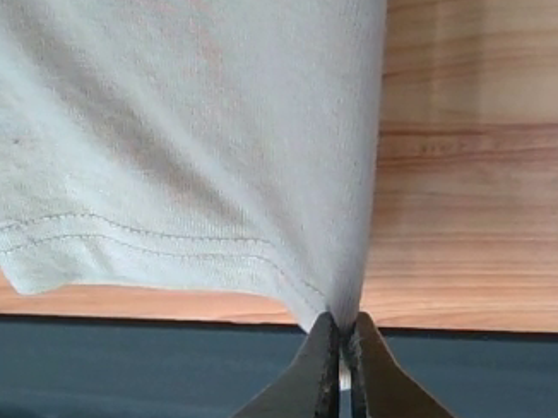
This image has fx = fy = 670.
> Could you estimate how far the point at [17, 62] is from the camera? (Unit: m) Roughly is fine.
0.15 m
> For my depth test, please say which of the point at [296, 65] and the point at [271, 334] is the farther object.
the point at [271, 334]
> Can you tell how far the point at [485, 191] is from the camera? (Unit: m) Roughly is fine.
0.14 m
